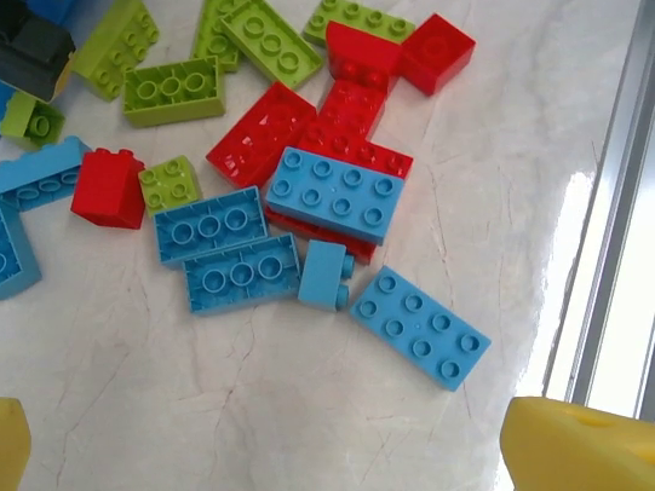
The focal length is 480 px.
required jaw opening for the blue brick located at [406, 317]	1.2 in.
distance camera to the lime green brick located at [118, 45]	12.4 in.
